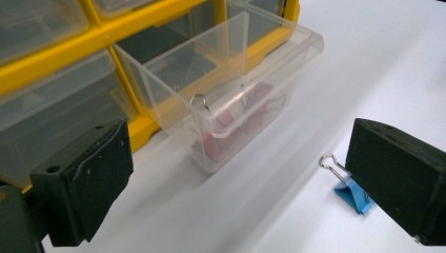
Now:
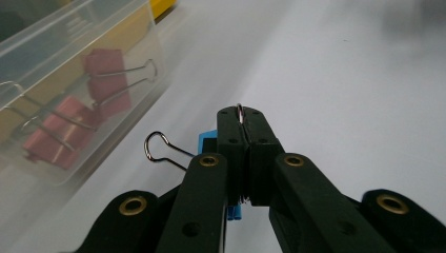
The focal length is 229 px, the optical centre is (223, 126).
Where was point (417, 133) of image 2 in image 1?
out of view
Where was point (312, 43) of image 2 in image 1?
[415, 102]
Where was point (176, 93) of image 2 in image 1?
[285, 119]
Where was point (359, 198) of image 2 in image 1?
out of view
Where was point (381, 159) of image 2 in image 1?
out of view
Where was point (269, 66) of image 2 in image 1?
[370, 115]
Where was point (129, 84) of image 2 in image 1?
[267, 110]
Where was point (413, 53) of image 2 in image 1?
out of view
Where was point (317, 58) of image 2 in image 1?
[418, 117]
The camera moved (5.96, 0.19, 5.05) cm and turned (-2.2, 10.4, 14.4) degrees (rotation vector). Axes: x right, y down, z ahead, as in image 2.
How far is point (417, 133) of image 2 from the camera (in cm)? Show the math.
Match in image 1: out of view, so can't triangulate
Depth by eye: about 16.8 cm
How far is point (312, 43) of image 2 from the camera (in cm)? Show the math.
Match in image 1: (415, 102)
Lens distortion: small
Corrected for the turn = (415, 102) rotated by (2.2, -10.4, -14.4) degrees = (343, 59)
Disparity in x = 343 - 312 = 31 px
Pixels from centre = 343 - 223 = 120 px
Depth = (focal length * move right - pixels from centre * move ahead) / disparity = (229 * 5.96 - 120 * 5.05) / 31 = (1364.84 - 606) / 31 = 758.84 / 31 = 24.5 cm
